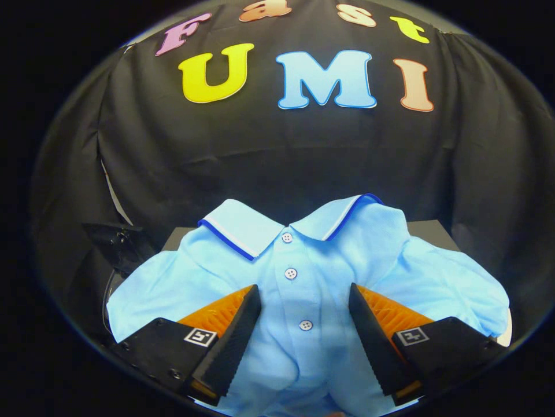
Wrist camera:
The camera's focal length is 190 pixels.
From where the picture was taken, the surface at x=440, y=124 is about 0.510m away.
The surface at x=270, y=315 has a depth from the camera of 0.122m.
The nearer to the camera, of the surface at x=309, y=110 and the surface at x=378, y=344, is the surface at x=378, y=344.
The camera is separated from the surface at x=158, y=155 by 0.692m.
